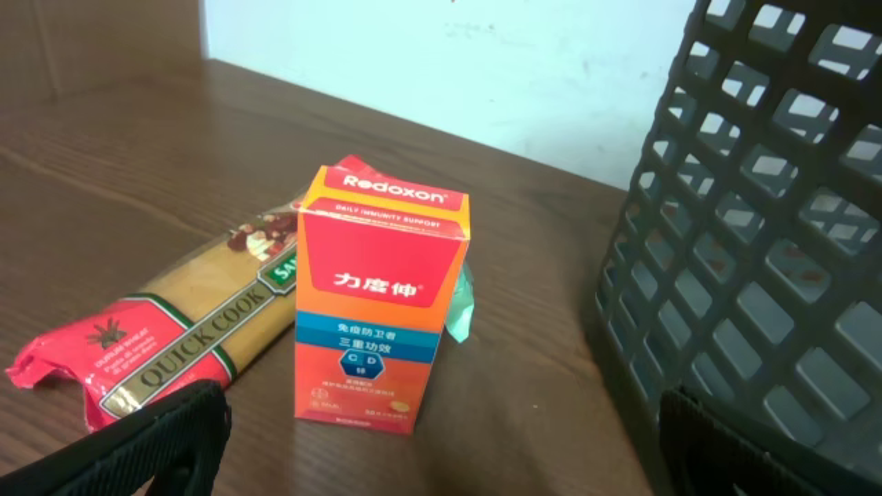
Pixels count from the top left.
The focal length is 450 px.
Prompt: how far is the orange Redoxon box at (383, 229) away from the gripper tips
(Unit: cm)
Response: 9.3 cm

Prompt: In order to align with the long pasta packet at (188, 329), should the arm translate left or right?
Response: Left

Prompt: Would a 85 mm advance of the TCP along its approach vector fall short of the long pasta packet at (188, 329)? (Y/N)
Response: Y

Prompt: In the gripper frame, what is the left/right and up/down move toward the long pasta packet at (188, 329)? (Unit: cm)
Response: Left by 14.3 cm, down by 7.8 cm

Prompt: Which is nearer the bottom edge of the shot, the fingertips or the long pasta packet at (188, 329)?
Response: The fingertips

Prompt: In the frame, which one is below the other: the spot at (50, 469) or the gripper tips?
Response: The spot at (50, 469)

